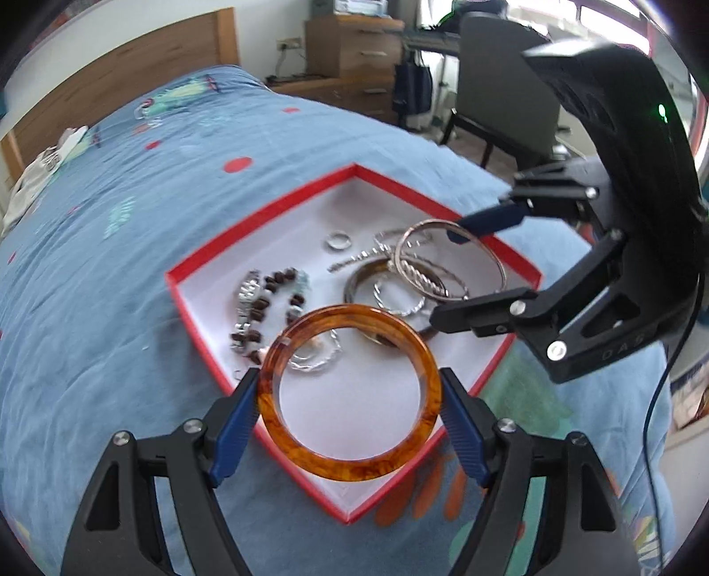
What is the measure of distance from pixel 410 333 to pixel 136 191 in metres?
0.47

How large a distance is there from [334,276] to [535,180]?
0.17 m

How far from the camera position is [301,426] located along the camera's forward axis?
0.15m

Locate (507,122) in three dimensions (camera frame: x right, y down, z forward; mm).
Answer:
(519, -583, 655)

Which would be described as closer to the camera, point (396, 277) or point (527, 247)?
point (396, 277)

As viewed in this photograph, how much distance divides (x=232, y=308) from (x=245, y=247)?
0.183 ft

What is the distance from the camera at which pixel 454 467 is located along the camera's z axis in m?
0.13

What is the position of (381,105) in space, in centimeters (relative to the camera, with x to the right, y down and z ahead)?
(19.8, -124.7, 143.0)

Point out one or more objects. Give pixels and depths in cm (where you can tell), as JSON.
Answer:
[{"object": "watch", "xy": [247, 295], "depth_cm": 20.0}, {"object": "amber bangle", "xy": [310, 457]}, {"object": "small ring", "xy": [339, 240]}, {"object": "red-rimmed white box", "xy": [262, 213], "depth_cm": 21.2}, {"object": "bed", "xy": [133, 221], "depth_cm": 26.7}, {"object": "wooden headboard", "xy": [110, 74]}]

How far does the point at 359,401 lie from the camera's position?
0.16 metres

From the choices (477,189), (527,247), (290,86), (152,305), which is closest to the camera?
(152,305)

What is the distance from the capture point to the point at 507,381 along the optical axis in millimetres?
159

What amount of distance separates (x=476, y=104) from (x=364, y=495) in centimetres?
107.9

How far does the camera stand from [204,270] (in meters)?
0.20

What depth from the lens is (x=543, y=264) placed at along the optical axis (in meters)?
0.22

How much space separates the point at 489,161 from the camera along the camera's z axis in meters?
1.38

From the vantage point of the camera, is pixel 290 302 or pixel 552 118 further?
pixel 552 118

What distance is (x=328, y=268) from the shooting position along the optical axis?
0.721 ft
